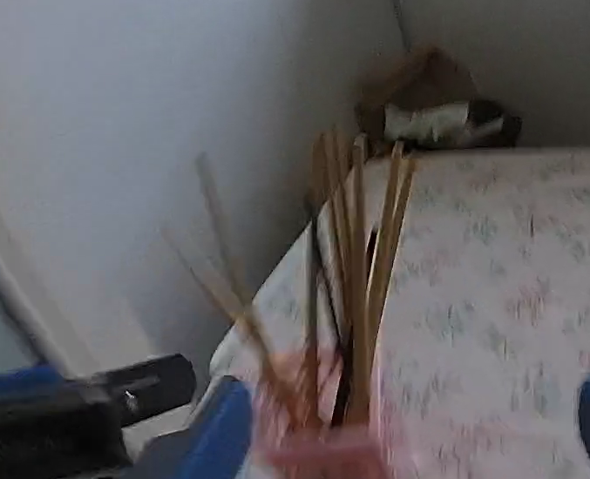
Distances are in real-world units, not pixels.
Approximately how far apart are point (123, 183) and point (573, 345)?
18.46 inches

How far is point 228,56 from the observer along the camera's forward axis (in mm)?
677

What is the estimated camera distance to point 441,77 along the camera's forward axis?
88.4 centimetres

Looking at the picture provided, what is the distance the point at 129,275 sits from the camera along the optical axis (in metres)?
0.575

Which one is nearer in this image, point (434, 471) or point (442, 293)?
point (434, 471)

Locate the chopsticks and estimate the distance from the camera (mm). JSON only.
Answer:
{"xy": [353, 271], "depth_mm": 298}

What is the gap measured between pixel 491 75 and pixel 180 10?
64.8 cm

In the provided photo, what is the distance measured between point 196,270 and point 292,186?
0.218m

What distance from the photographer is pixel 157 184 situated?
60.3 centimetres

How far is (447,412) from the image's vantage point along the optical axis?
1.195 ft

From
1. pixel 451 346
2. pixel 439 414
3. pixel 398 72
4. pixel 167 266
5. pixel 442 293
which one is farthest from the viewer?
pixel 398 72

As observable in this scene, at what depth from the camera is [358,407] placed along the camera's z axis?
29.1 centimetres

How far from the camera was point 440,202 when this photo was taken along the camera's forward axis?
0.596m

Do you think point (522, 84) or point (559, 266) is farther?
point (522, 84)

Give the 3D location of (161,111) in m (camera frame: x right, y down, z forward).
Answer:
(-0.159, -0.146, 0.602)

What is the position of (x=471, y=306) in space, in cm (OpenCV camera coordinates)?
(15.1, 5.8, 44.3)

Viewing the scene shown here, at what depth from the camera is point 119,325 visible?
0.422 metres

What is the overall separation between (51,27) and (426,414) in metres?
0.497
